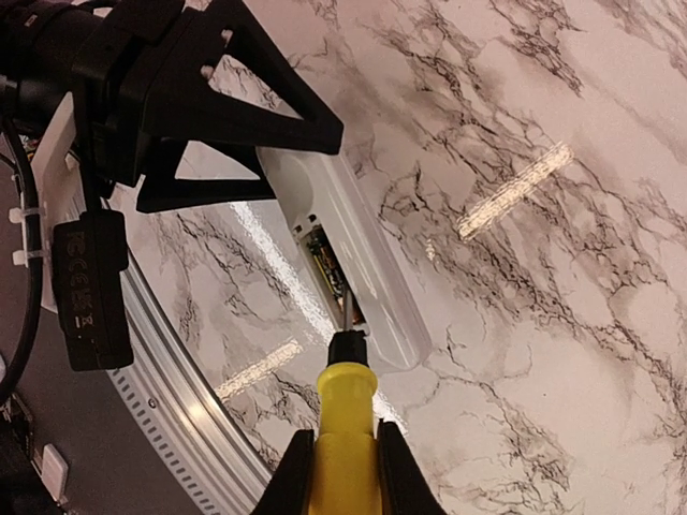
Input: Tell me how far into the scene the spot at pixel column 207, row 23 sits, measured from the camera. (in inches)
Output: 4 inches
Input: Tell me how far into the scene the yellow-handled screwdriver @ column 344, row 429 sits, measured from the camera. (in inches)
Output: 3 inches
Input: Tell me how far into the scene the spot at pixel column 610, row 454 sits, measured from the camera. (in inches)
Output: 8 inches
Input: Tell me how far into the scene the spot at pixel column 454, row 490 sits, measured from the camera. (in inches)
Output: 10 inches
